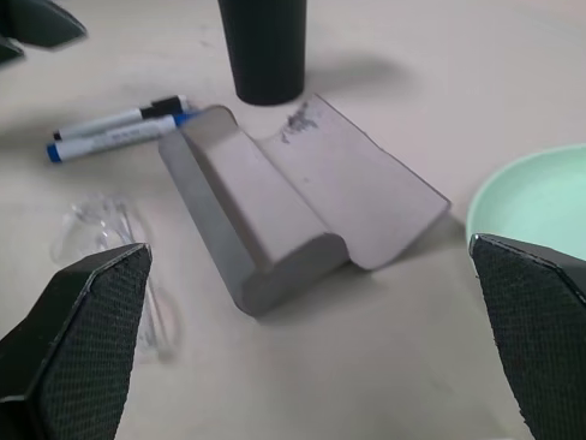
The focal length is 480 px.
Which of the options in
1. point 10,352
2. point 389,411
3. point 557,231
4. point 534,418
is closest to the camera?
point 10,352

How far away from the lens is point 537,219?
0.26 m

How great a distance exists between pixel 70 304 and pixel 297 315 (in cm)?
17.4

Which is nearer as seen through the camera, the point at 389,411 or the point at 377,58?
the point at 389,411

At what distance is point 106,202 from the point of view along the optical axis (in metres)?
0.32

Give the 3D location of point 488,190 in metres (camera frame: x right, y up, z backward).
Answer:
(0.105, 0.016, -0.262)

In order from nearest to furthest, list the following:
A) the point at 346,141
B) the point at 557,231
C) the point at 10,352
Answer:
1. the point at 10,352
2. the point at 557,231
3. the point at 346,141

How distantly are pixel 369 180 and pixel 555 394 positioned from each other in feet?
0.73

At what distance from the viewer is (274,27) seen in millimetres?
361

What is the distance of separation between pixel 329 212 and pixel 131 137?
17.4cm

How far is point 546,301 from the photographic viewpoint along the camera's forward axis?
0.08 metres

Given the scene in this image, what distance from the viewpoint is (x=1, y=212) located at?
12.48 inches

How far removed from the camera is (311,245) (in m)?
0.23

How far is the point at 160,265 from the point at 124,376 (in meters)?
0.19

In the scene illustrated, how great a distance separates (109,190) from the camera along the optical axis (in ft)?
1.07

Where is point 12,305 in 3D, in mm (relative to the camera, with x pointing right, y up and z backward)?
(-155, -47, -252)

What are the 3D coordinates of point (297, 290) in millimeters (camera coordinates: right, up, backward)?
(2, -36, -245)

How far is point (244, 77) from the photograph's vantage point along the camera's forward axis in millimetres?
388

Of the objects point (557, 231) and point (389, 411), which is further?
point (557, 231)

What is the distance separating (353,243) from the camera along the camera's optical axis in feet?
0.87

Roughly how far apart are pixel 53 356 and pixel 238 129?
1.027ft

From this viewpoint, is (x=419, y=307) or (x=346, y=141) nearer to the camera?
(x=419, y=307)

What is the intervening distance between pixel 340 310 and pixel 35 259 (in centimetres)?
18.6
